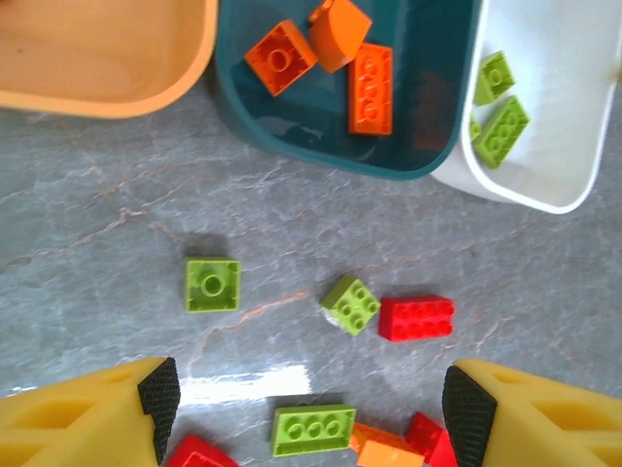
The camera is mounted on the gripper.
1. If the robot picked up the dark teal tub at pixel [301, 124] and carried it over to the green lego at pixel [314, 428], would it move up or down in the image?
down
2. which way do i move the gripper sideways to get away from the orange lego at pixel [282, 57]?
right
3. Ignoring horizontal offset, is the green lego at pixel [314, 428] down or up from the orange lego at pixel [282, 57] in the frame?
down
